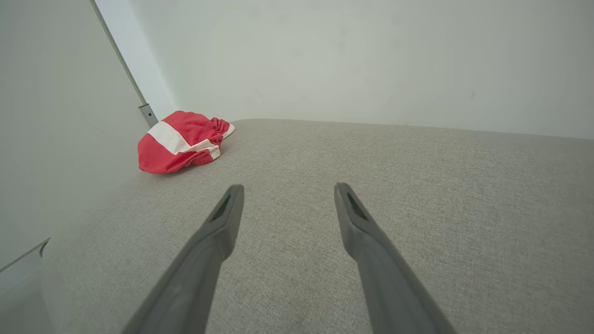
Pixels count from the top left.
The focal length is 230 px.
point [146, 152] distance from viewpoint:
0.383 m
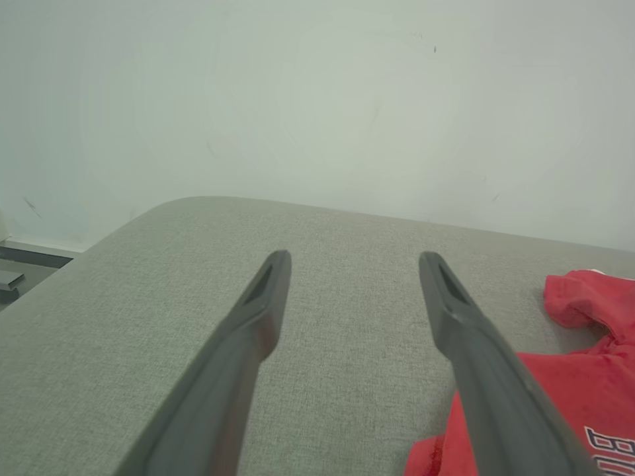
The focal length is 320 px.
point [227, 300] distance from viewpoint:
0.289 m
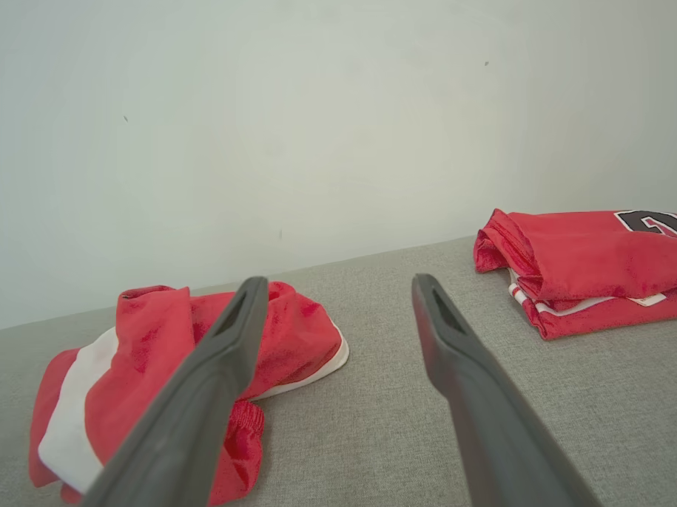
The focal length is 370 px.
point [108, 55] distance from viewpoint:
0.571 m
